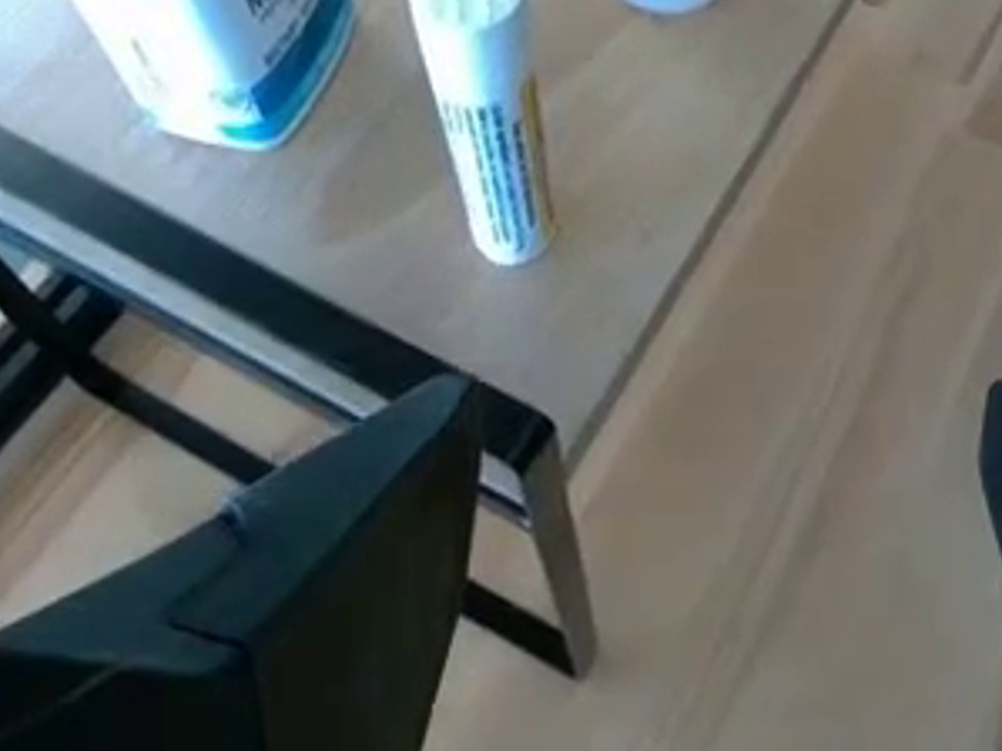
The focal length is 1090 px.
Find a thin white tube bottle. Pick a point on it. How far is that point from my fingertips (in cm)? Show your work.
Where the fingertips would meet: pixel (754, 433), depth ≈ 11.0 cm
Thin white tube bottle: pixel (480, 102), depth ≈ 18.1 cm
Ahead = object depth − fingertip depth = 18.1 − 11.0 = 7.1 cm
Right of the fingertips ≈ -3.9 cm
Down from the fingertips ≈ -4.3 cm
Distance = √(ahead² + right² + down²) = √(7.1² + (-3.9)² + (-4.3)²) = 9.2 cm
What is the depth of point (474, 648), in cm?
33.5
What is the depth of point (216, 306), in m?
0.187
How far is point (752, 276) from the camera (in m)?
0.397
